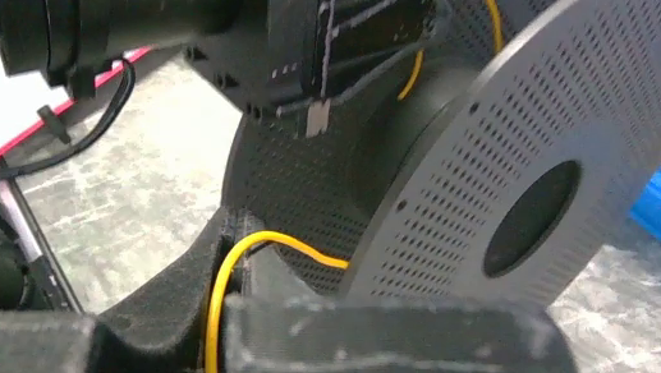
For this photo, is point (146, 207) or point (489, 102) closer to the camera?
Point (489, 102).
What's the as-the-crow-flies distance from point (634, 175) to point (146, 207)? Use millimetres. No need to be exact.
Around 348 mm.
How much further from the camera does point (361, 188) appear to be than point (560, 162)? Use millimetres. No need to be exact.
Around 31 mm.
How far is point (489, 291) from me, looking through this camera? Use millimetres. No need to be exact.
Around 219 mm.
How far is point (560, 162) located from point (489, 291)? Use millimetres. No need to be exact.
Around 56 mm.
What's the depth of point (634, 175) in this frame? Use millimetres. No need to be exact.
Around 252 mm.
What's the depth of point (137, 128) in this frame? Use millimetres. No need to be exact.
Around 501 mm.
